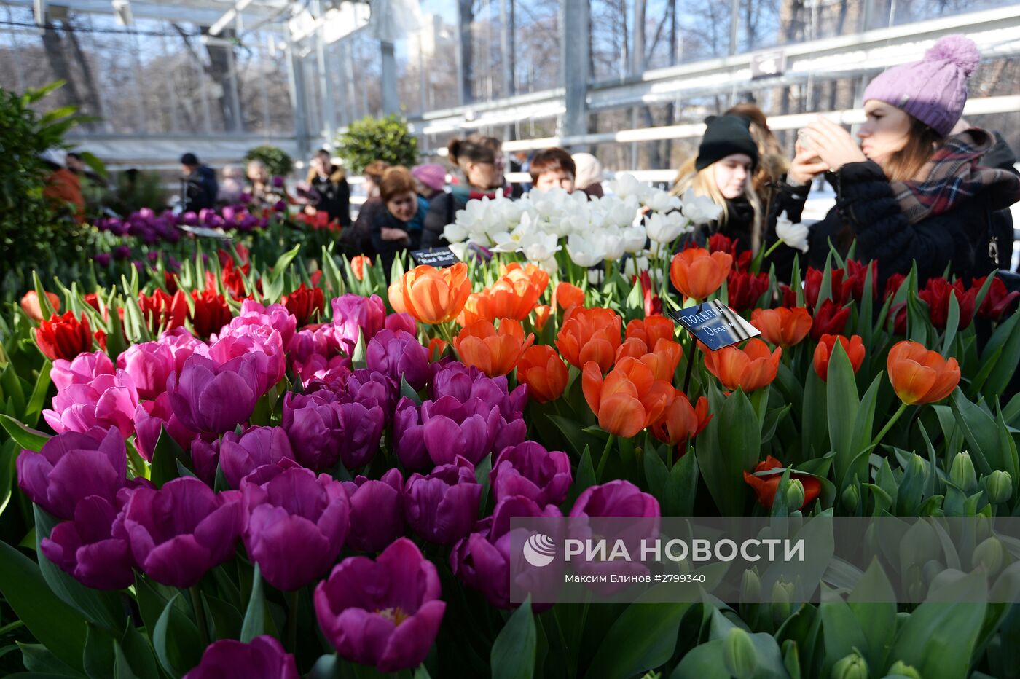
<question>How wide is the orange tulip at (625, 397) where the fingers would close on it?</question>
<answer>0.07 m.</answer>
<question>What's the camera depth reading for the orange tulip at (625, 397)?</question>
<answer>0.76 m.</answer>
